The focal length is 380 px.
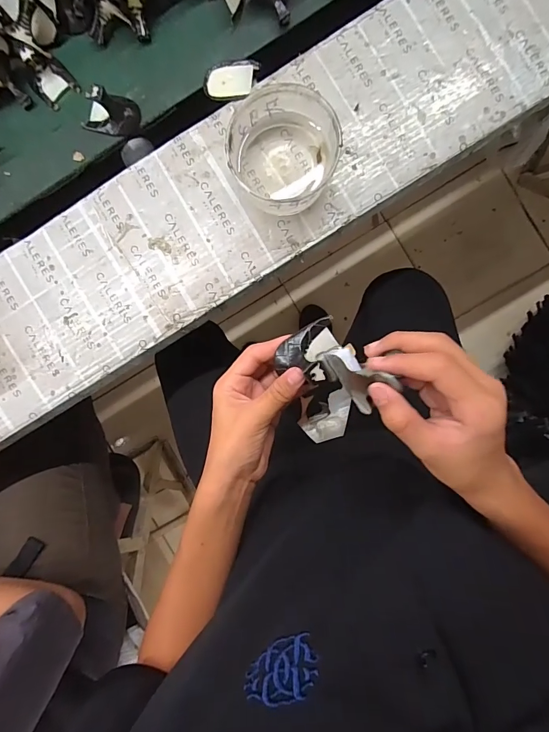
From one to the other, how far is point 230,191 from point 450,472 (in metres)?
0.383

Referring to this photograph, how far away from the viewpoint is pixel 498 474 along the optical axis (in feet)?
0.918

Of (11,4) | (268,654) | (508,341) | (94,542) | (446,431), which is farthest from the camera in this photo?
(508,341)

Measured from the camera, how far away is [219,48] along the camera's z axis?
47.3 cm

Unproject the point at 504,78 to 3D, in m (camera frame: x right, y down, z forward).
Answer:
(0.265, -0.331, 0.445)

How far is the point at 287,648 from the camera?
0.226 meters

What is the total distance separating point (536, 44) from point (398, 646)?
2.038 ft

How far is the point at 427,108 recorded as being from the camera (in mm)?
448

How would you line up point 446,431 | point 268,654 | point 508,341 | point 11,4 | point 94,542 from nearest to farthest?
1. point 268,654
2. point 446,431
3. point 11,4
4. point 94,542
5. point 508,341

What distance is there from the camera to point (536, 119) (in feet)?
2.824

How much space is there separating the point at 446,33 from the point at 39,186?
0.522 meters

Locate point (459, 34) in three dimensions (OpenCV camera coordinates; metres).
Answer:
(0.213, -0.383, 0.445)

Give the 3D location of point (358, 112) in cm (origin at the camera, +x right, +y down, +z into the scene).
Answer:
(9.8, -29.7, 45.1)

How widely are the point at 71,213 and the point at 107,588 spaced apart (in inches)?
22.71

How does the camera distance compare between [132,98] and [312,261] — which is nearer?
[132,98]

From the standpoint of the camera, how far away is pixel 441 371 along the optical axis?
0.250 meters

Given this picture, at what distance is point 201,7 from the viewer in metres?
0.475

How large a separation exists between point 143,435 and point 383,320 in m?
1.001

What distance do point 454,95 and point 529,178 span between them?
1.125 meters

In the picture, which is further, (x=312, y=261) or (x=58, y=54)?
(x=312, y=261)

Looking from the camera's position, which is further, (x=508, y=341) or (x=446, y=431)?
(x=508, y=341)

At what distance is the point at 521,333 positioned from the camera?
1214 mm

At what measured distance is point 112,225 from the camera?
1.522 ft
